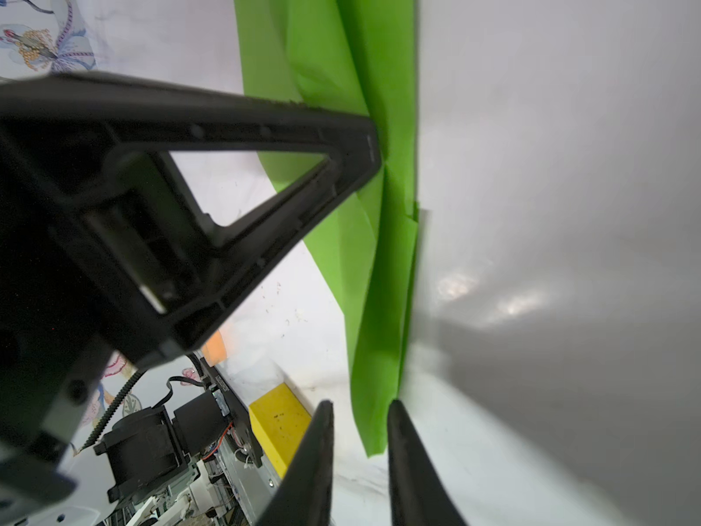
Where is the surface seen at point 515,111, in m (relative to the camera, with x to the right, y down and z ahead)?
(0.035, -0.030, 0.059)

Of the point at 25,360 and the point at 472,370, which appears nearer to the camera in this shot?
the point at 25,360

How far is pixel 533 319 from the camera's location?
72 millimetres

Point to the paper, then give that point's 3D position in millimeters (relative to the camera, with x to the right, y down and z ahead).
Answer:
[398, 140], at (14, -33, 83)

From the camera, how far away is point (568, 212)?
0.059 meters

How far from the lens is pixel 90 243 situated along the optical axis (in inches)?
2.49

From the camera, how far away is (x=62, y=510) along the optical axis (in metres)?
0.289

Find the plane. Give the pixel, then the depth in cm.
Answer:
(392, 289), 10.2 cm

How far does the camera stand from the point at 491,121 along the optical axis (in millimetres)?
63

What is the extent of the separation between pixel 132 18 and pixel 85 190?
0.984ft

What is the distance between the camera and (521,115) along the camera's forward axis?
0.193 feet

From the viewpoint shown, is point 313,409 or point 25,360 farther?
point 313,409

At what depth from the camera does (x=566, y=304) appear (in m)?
0.065

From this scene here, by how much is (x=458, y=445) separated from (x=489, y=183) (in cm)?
8.8

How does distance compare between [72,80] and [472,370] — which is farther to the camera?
[472,370]

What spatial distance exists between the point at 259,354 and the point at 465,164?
23.9 centimetres

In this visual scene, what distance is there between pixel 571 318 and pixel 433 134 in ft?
0.174

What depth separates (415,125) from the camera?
0.079 meters

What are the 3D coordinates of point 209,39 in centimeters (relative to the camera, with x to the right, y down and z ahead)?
(-7.5, -11.2, 15.4)
